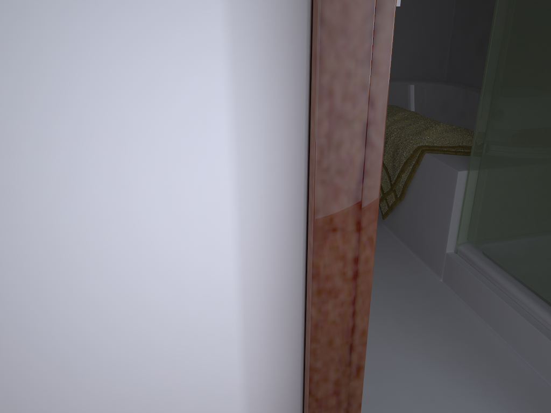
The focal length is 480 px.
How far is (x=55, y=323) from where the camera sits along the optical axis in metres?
0.56

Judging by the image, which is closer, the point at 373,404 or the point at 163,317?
the point at 163,317

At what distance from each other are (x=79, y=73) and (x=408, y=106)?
10.0ft

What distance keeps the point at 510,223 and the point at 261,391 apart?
1172 mm

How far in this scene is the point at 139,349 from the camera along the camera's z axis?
1.98 ft

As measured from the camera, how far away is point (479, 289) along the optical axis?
163cm

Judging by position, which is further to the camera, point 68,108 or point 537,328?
point 537,328

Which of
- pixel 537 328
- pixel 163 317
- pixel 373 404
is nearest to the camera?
pixel 163 317

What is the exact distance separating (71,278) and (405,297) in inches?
56.3

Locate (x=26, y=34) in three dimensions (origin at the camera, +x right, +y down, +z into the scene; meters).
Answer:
(-0.23, -0.16, 0.44)

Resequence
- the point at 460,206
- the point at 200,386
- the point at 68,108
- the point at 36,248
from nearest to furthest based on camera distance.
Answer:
the point at 68,108 < the point at 36,248 < the point at 200,386 < the point at 460,206

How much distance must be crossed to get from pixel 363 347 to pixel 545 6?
1.18 m

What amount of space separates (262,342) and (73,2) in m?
0.46

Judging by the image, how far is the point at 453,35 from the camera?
131 inches

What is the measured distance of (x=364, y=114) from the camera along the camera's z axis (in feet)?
1.62

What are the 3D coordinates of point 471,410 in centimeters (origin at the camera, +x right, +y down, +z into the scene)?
(52, 55, 128)

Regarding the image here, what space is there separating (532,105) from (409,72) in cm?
211

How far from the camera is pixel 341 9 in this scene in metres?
0.45

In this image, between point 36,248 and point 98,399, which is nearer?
point 36,248

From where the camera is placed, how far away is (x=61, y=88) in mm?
464

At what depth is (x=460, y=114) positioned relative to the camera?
9.86 ft

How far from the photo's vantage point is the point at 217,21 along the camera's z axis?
47cm

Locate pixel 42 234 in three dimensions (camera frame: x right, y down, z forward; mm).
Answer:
(-252, 30, 516)
